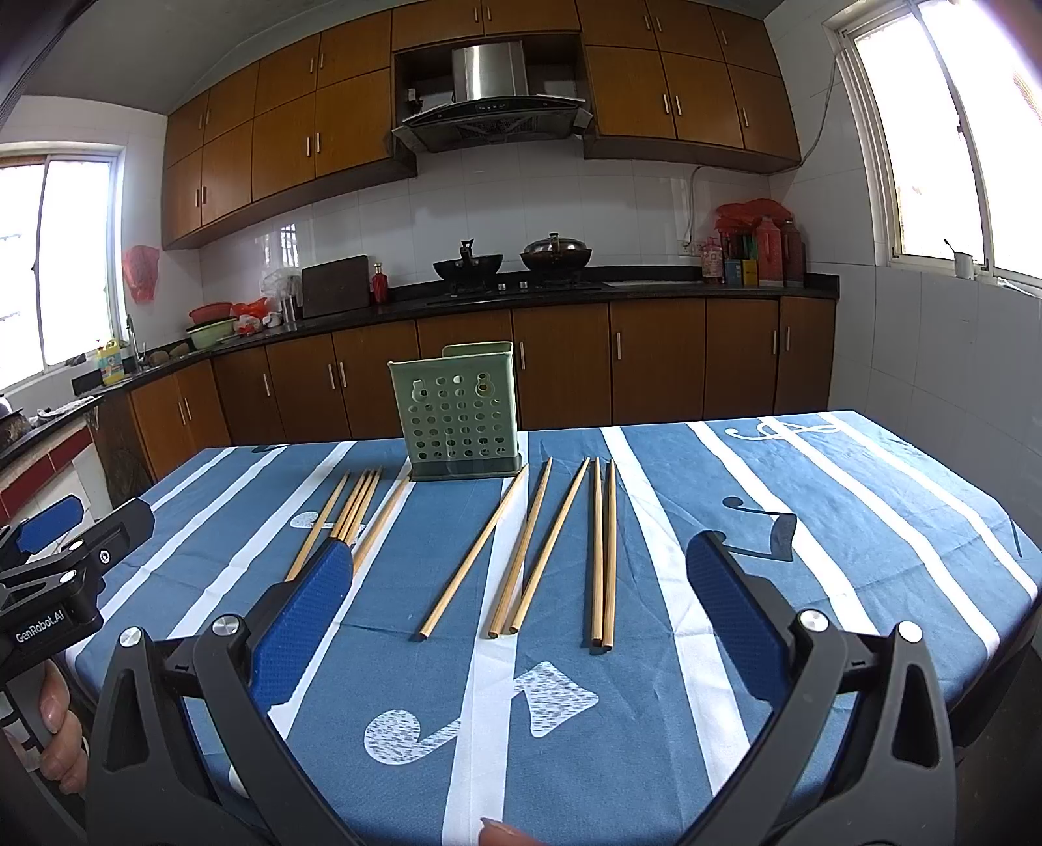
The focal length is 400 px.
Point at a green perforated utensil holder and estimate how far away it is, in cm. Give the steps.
Pixel: (457, 407)
Edges: (449, 345), (458, 478)
Apparent size = √((458 − 449)² + (478 − 345)²) = 133 px
True size ≈ 15.6 cm
Distance = focal length × true size ÷ apparent size = 400 × 15.6 ÷ 133 = 46.9 cm
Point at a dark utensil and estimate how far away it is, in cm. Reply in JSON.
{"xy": [555, 254], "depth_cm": 160.4}
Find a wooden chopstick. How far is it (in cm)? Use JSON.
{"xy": [515, 486], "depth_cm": 43.2}
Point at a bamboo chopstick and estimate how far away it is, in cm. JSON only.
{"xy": [555, 530], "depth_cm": 34.6}
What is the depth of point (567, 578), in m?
0.294
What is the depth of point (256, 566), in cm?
30.9
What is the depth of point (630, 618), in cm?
24.7
